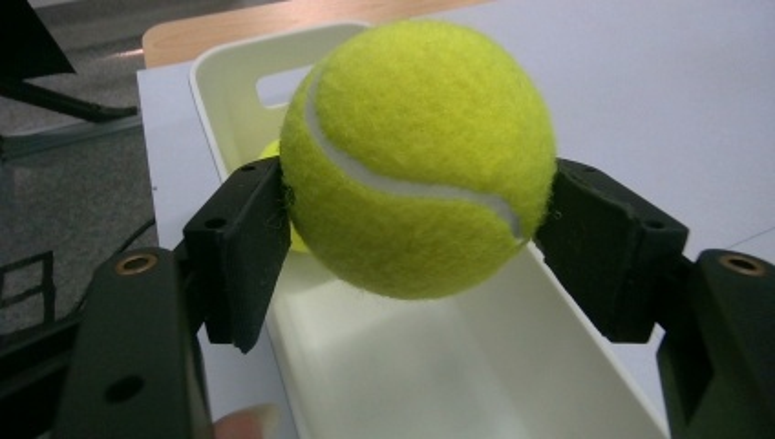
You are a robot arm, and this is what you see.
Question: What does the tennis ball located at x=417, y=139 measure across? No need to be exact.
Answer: 5 cm

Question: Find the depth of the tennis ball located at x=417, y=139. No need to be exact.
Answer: 6 cm

